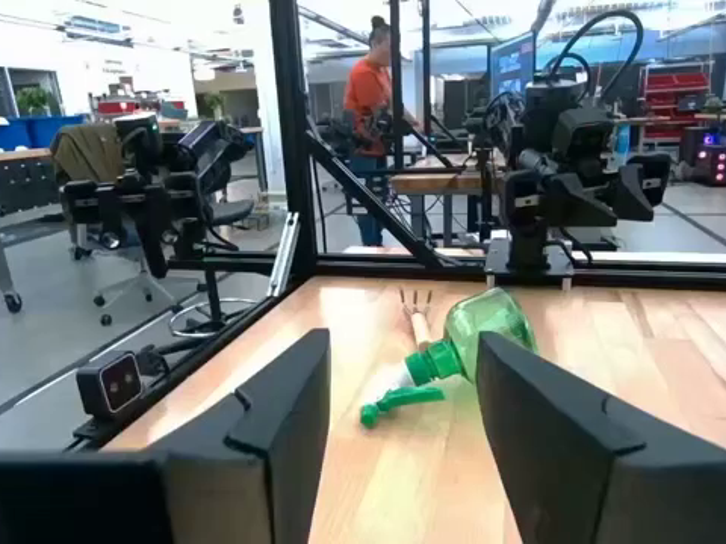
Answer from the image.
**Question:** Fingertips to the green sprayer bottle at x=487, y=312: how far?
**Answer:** 14.1 inches

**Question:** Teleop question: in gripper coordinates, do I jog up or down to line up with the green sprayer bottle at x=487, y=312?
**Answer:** down

